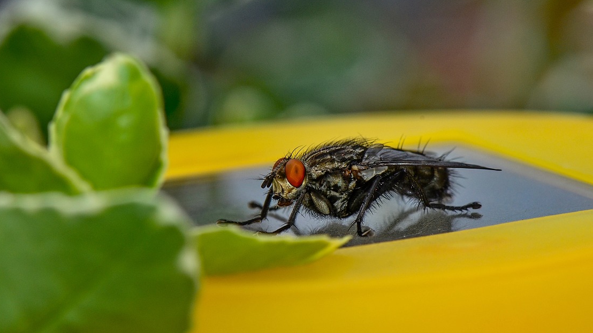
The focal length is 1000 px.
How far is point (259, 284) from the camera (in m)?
0.032
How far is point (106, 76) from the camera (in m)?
0.033
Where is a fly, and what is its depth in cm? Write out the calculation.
Location: (357, 181)
Edges: (219, 220), (496, 169)
Size in the image = sqrt((496 - 219)^2 + (220 - 169)^2) = 282 px
Physical size: about 1.3 cm
Distance from the camera = focal length * physical size / size in the image = 1000 * 1.3 / 282 = 4.6 cm
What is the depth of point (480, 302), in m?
0.032
